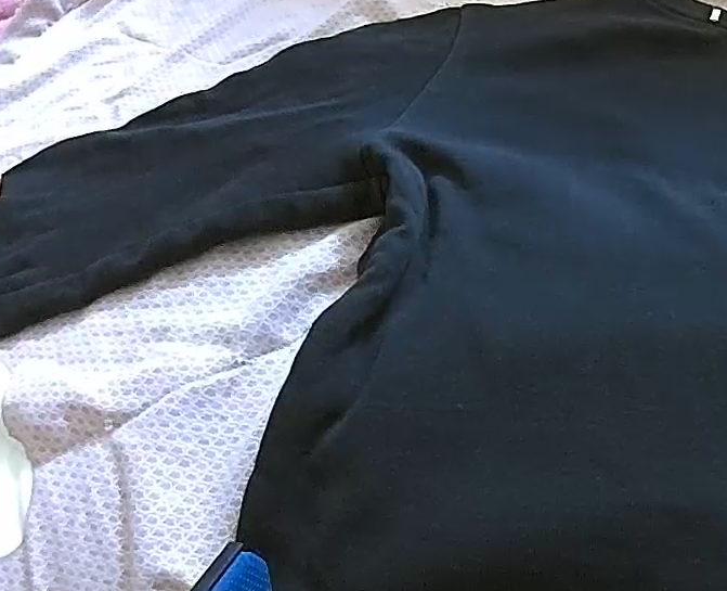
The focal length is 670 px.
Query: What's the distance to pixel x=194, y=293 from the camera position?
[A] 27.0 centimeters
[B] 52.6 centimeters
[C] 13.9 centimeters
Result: A
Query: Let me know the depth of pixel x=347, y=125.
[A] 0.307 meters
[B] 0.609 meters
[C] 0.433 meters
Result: A
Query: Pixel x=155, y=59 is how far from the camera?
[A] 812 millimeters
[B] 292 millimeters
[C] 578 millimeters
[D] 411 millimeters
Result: D
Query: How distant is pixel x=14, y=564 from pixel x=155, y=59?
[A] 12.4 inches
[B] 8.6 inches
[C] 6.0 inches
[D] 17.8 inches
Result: A
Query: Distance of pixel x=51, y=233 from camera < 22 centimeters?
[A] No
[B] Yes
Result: A
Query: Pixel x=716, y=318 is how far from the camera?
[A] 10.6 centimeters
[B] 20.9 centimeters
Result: B
